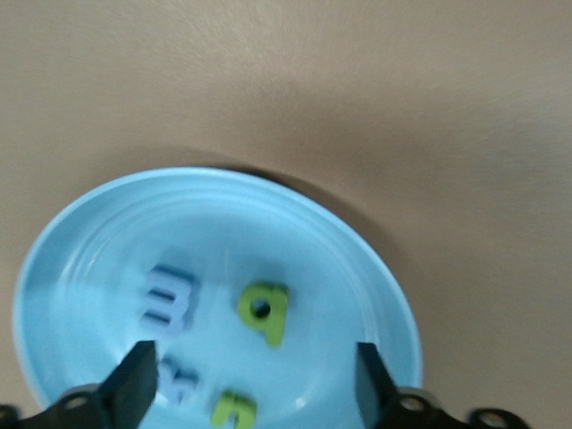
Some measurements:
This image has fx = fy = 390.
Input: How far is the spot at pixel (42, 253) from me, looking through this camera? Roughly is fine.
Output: It's about 0.18 metres away.
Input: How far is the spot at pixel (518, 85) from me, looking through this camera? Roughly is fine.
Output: It's about 0.16 metres away.
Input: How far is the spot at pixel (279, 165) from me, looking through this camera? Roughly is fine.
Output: It's about 0.18 metres away.
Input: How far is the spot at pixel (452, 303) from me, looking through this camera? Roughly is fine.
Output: It's about 0.20 metres away.
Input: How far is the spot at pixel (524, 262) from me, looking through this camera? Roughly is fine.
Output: It's about 0.19 metres away.
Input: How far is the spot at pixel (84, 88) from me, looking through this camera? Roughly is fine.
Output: It's about 0.18 metres away.
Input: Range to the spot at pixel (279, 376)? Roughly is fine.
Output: Its depth is about 0.21 metres.
